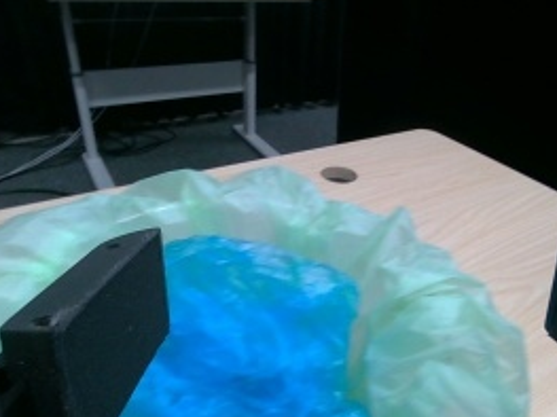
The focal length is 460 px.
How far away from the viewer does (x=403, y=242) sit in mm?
203

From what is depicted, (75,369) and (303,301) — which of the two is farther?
(303,301)

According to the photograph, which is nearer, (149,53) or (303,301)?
(303,301)

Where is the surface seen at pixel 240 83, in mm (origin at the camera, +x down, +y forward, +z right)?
(-608, 2280, -179)

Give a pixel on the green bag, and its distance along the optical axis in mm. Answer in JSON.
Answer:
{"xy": [430, 324], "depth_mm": 164}

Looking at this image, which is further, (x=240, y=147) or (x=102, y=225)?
(x=240, y=147)

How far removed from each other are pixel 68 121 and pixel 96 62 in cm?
34.8

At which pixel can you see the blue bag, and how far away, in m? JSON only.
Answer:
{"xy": [250, 356], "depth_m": 0.174}

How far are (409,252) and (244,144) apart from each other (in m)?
2.240

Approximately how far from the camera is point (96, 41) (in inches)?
85.45

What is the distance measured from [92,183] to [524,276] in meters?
1.878

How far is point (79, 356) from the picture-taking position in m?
0.067

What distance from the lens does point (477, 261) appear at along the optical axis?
46.9 centimetres

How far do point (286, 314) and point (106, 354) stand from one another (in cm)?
11.3

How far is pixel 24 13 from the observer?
2085 millimetres

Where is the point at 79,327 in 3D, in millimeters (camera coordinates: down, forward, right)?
(17, 67, -28)

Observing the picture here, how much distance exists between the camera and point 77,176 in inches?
80.87

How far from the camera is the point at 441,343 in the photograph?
155mm

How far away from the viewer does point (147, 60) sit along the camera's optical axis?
2.301 meters
